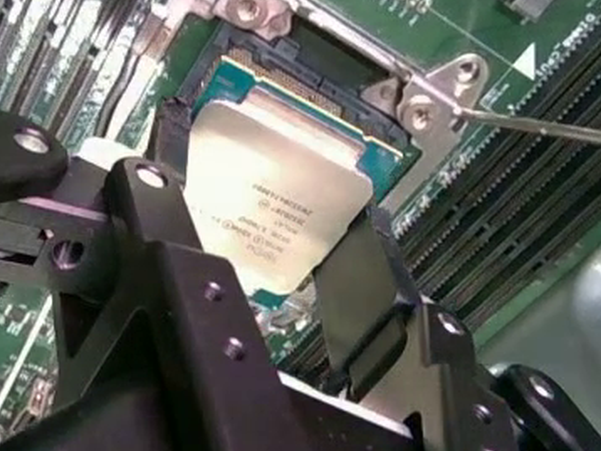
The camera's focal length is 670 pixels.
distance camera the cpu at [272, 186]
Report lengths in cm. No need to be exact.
15
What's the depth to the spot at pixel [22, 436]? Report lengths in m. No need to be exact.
0.06
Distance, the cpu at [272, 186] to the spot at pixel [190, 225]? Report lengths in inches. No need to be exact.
2
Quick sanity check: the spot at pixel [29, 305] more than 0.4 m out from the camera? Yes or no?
no
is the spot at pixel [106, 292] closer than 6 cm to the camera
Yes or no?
no
